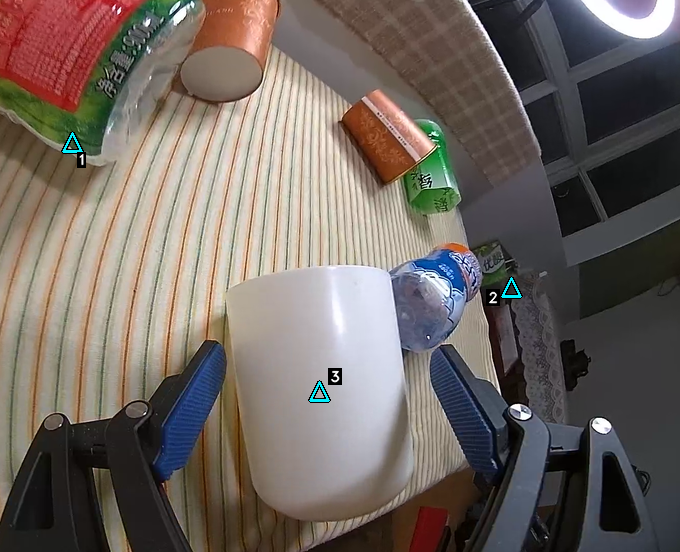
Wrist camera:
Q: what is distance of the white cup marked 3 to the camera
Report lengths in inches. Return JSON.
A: {"estimate_in": 3.8}
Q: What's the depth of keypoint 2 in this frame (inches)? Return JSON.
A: {"estimate_in": 37.1}
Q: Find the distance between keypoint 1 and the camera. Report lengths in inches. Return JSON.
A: {"estimate_in": 2.8}
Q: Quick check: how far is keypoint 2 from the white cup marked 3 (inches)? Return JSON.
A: {"estimate_in": 40.3}
